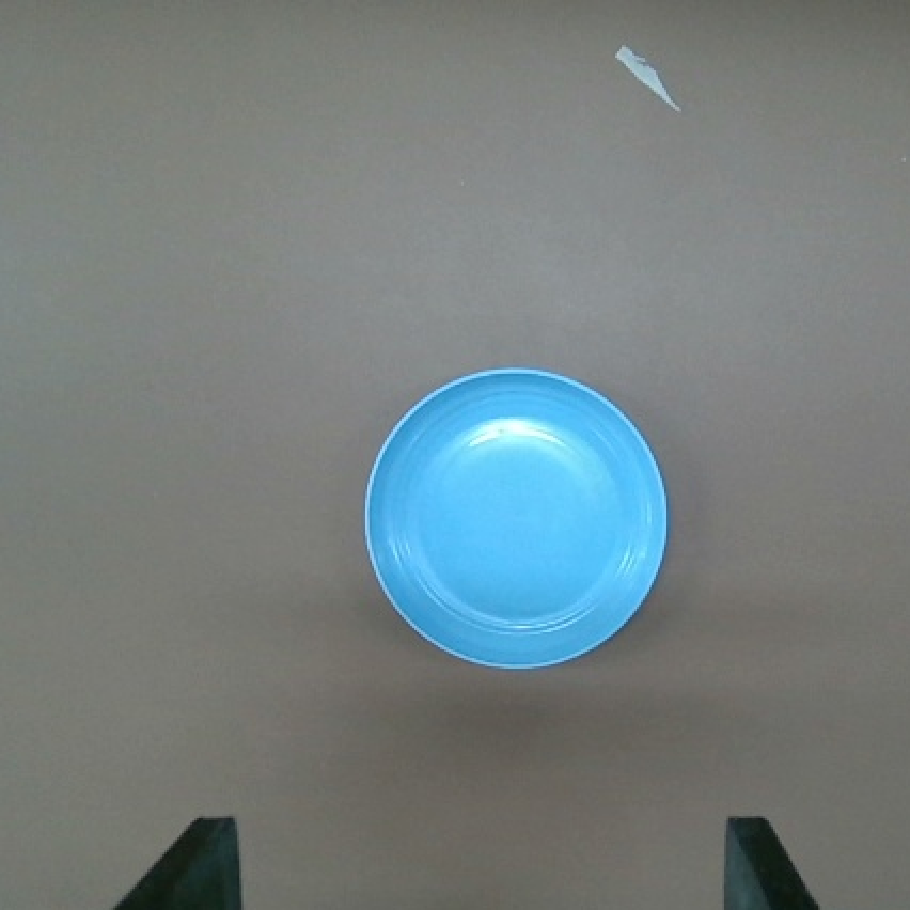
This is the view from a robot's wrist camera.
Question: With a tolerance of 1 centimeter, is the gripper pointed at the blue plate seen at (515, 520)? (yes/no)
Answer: no

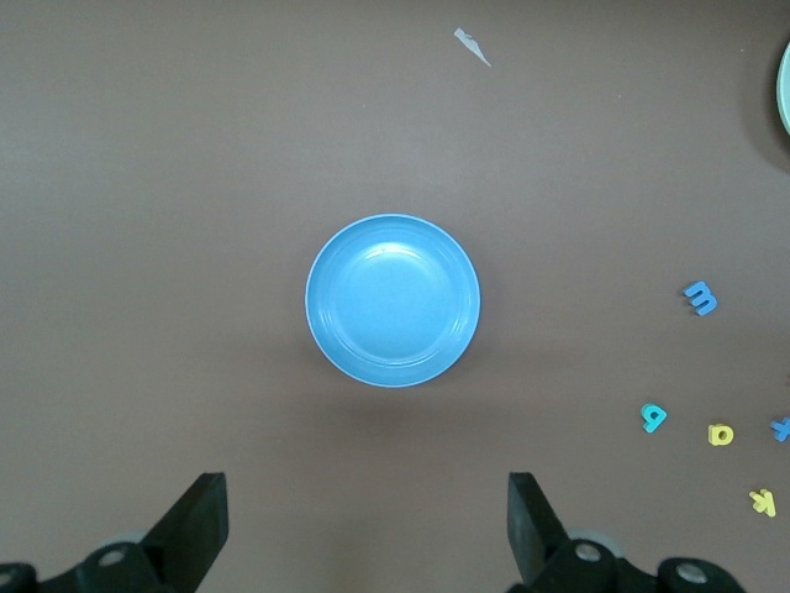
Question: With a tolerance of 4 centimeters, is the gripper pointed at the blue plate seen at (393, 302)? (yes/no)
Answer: yes

